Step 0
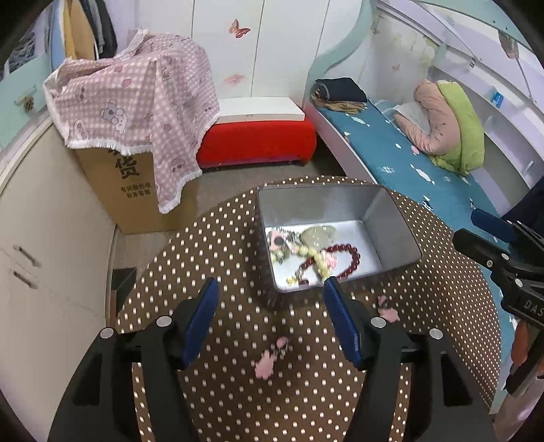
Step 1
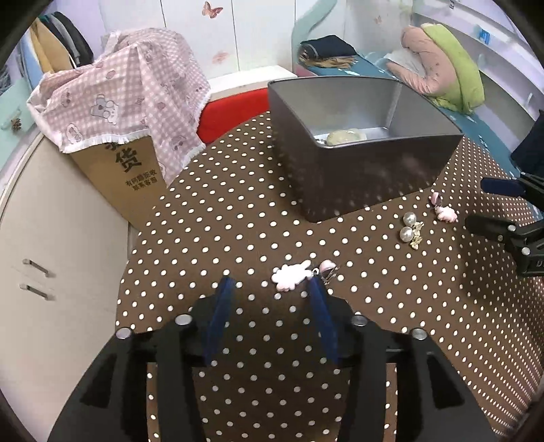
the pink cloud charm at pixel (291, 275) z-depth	13.3 centimeters
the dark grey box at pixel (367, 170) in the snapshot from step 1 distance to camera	11.5 centimeters
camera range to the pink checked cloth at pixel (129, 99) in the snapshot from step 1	43.2 centimeters
